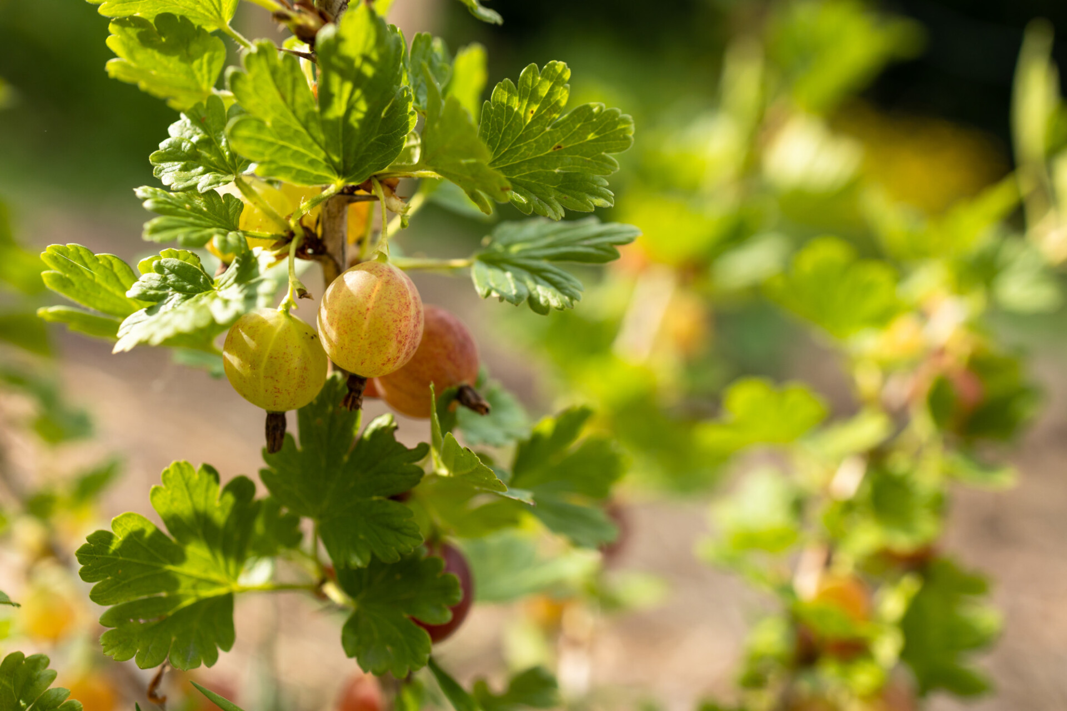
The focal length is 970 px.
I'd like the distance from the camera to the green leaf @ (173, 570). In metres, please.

0.178 metres

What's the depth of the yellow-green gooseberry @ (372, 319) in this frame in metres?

0.157 metres

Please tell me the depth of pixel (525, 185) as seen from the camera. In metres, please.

0.169 metres

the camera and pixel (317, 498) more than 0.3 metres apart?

no

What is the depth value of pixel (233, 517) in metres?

0.183 metres

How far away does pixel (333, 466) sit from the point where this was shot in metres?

0.177 metres

